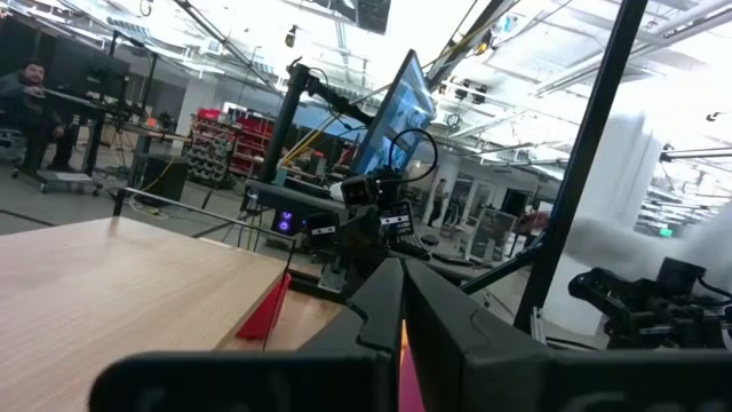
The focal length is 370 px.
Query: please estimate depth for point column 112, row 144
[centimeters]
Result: about 395.5cm
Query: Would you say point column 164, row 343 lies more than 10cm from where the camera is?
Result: yes
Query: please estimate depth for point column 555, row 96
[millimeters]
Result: about 4497mm
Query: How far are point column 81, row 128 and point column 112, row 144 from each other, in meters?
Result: about 0.300m
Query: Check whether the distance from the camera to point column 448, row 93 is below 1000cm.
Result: yes
